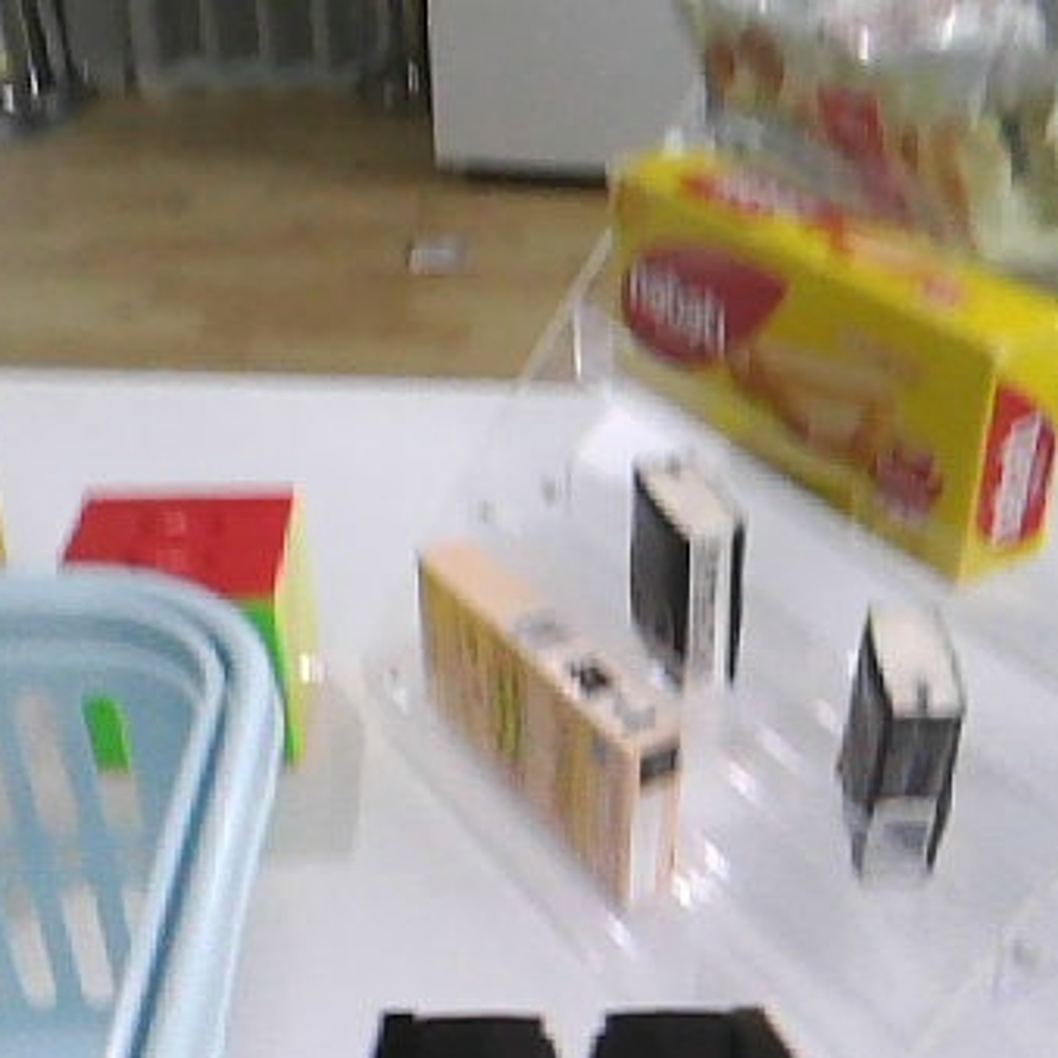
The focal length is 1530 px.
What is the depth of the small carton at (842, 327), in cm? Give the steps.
Actual span ~ 8.4 cm
Opposite edges: (784, 466), (885, 227)
Span in the image = sqrt((885 - 784)**2 + (466 - 227)**2) = 259 px
Depth = focal length * actual span / span in the image = 1530 * 8.4 / 259 = 49.6 cm
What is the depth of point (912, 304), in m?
0.461
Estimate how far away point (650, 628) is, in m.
0.569
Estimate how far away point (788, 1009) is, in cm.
54.5
